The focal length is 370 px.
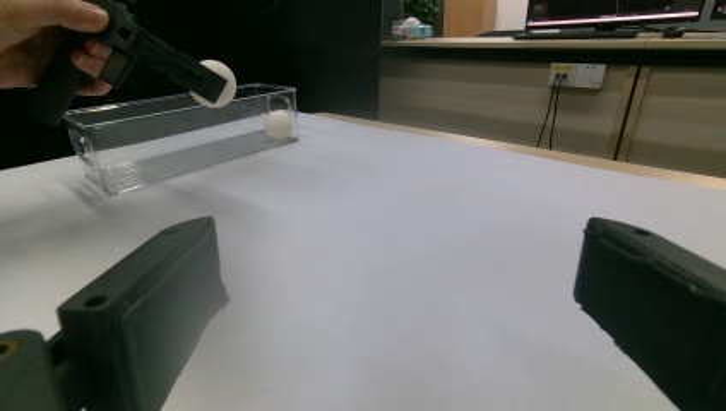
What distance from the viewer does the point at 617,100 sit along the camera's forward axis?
1.28 m

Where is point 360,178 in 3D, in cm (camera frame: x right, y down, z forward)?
(-0.2, -2.7, 39.0)

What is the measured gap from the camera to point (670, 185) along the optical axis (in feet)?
1.10

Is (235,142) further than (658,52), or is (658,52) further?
(658,52)

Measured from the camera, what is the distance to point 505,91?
151.4 cm

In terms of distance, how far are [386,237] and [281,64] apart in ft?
2.92

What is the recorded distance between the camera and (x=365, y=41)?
122.1cm

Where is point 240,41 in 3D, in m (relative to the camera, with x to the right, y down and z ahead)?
(-0.307, -0.412, 0.936)

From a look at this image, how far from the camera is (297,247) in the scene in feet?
0.90

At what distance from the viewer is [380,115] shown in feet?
6.60

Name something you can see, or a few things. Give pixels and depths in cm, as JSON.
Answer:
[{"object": "tray", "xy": [161, 146], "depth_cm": 39.1}, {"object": "held ball", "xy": [230, 89], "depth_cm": 31.8}]

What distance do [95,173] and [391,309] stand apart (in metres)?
0.34

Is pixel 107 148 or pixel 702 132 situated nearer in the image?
pixel 107 148

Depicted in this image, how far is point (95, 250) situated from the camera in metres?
0.28

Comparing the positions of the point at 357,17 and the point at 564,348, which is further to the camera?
the point at 357,17

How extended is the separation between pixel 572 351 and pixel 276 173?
32.4 cm

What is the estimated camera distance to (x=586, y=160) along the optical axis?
0.46 m

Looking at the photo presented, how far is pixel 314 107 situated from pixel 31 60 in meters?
0.90
